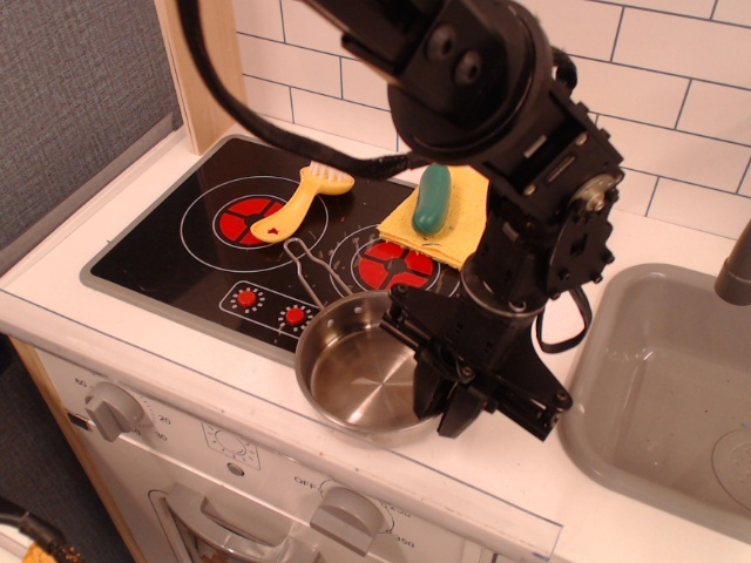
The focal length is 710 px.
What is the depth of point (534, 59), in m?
0.194
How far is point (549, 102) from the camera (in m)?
0.217
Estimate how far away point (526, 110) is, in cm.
19.2
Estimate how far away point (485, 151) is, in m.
0.198
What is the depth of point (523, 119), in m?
0.193
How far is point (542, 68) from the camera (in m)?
0.192
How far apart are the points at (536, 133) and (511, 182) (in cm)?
2.2
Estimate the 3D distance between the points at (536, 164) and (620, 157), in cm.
3.9
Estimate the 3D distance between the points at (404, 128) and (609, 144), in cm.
7.7
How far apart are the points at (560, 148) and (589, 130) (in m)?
0.011
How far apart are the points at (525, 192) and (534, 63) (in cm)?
5.0
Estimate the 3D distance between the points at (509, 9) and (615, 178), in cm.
8.8
